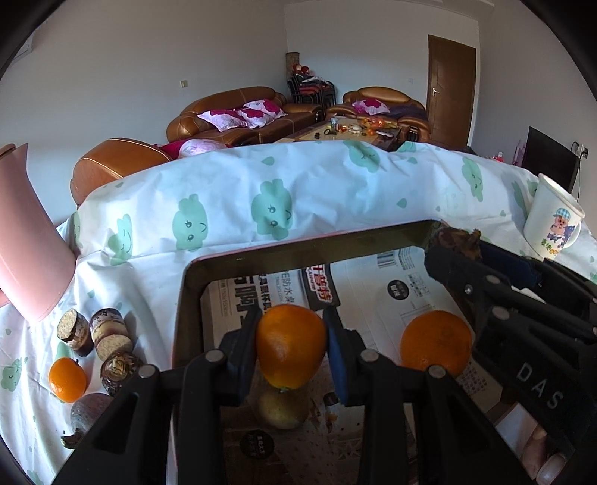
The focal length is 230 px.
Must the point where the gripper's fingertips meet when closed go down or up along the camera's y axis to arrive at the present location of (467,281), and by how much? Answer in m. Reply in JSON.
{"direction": "up", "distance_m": 0.023}

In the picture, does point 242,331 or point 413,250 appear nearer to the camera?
point 242,331

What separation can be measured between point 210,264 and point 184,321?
44mm

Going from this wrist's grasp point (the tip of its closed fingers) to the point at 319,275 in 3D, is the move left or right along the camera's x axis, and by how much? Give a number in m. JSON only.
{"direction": "right", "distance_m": 0.022}

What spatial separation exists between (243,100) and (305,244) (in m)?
3.12

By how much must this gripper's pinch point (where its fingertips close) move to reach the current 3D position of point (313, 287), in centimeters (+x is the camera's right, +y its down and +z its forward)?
(1.7, -1.1, 4.0)

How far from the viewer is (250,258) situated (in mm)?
151

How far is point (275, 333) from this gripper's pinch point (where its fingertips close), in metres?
0.04

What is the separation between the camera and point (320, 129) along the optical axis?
5.695 feet

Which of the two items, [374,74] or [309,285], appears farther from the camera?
[374,74]

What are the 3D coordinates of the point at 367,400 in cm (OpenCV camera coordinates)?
(2.4, 4.6, 5.9)

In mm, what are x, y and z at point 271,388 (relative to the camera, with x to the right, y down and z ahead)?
(-11, 69, 103)

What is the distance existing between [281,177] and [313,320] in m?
0.17

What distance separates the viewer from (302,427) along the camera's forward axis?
10.3 centimetres

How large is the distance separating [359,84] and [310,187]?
4.31 m

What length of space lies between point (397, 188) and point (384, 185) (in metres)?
0.02

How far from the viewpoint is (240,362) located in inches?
2.88

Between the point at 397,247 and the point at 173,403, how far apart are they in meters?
0.19

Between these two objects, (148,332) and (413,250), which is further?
(413,250)

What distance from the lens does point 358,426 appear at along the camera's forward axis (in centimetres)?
10.0

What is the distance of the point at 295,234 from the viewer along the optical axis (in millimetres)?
221

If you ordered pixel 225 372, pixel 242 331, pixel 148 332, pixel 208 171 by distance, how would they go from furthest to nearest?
pixel 208 171, pixel 148 332, pixel 242 331, pixel 225 372

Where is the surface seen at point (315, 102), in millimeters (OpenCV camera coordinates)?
(399, -2578, 3227)

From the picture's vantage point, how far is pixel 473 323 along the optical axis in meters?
0.13

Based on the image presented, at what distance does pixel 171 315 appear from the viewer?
163 millimetres

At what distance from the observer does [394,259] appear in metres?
0.18

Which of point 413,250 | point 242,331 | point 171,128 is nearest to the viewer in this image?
point 242,331
